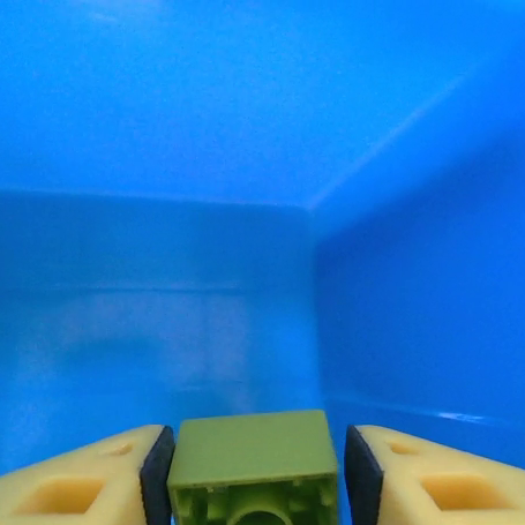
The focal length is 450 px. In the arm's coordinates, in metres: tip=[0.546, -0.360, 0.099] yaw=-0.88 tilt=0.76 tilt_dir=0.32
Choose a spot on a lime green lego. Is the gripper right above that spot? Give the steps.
Lime green lego: at (254, 467)
Spot straight below the gripper: (260, 449)
Error right in the image ≈ -0.005 m
Error up in the image ≈ -0.002 m
Image right, in the arm's axes = (cos(yaw), sin(yaw)) = (cos(-0.88), sin(-0.88)) = (0.637, -0.771)
Image up, in the arm's axes = (-sin(yaw), cos(yaw)) = (0.771, 0.637)
Move = error right × image right + error up × image up = -0.005 × (0.637, -0.771) + (-0.002) × (0.771, 0.637) = (-0.005, 0.003) m
Target = tip + move = (0.546, -0.360) + (-0.005, 0.003) = (0.541, -0.357) m
Distance to move = √((-0.005)² + 0.003²) = 0.006 m
Lined up (within 0.02 m)? 0.006 < 0.02, so yes
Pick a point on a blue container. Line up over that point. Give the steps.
Blue container: at (125, 267)
Spot straight below the gripper: (260, 449)
Error right in the image ≈ -0.026 m
Error up in the image ≈ 0.053 m
Image right, in the arm's axes = (cos(yaw), sin(yaw)) = (cos(-0.88), sin(-0.88)) = (0.637, -0.771)
Image up, in the arm's axes = (-sin(yaw), cos(yaw)) = (0.771, 0.637)
Move = error right × image right + error up × image up = -0.026 × (0.637, -0.771) + 0.053 × (0.771, 0.637) = (0.024, 0.054) m
Target = tip + move = (0.546, -0.360) + (0.024, 0.054) = (0.570, -0.306) m
Distance to move = √(0.024² + 0.054²) = 0.059 m
Lined up before moving (within 0.02 m)? 0.059 ≥ 0.02, so no
